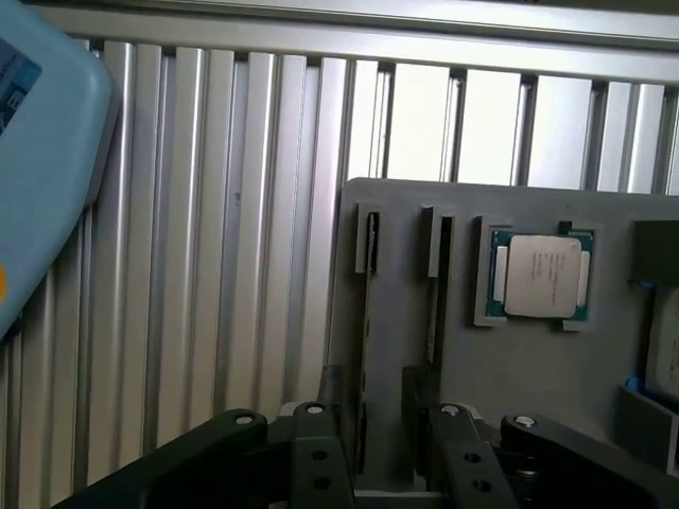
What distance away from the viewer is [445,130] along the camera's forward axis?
0.760 feet

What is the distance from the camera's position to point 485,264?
0.712 ft

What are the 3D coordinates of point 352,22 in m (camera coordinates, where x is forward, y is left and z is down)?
(0.232, -0.008, -0.132)

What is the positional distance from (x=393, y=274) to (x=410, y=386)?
0.098 meters

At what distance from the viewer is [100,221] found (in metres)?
0.234

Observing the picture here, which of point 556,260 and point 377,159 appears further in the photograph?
point 377,159

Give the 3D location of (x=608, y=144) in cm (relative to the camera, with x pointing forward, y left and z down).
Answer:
(23.2, -15.1, -6.4)

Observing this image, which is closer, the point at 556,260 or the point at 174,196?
the point at 556,260

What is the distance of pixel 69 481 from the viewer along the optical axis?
0.791ft

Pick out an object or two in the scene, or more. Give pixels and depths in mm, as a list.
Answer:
- square processor (536, 276): 214 mm
- ram (367, 308): 216 mm

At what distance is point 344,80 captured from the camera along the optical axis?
0.756 feet

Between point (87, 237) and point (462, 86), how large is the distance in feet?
0.751

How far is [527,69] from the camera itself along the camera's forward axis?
22.9 cm

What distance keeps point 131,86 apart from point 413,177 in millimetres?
165

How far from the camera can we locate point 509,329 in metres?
0.230

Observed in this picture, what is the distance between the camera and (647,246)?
216 mm

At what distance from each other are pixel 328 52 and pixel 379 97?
3.7 cm
